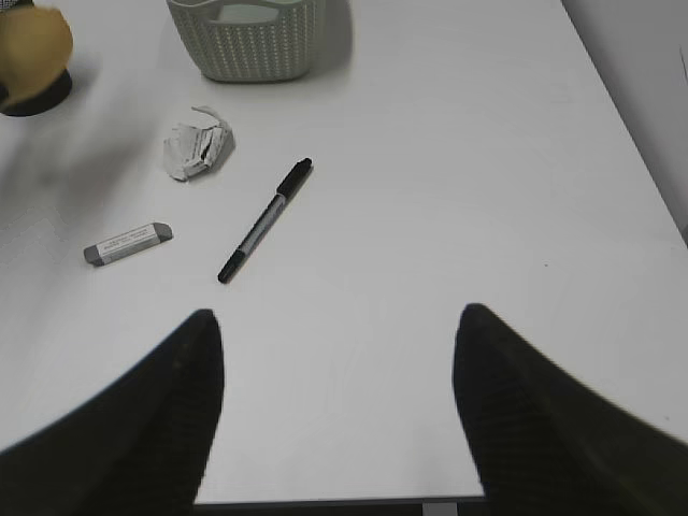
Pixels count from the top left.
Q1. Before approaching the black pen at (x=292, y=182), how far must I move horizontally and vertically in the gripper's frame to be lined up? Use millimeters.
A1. Shift 35 millimetres to the left and 67 millimetres down.

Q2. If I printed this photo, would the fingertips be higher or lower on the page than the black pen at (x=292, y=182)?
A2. The fingertips are lower in the photo.

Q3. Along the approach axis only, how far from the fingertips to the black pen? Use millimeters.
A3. It's 325 millimetres.

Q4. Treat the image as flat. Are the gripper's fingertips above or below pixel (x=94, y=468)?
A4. In the image, the gripper's fingertips are above pixel (x=94, y=468).

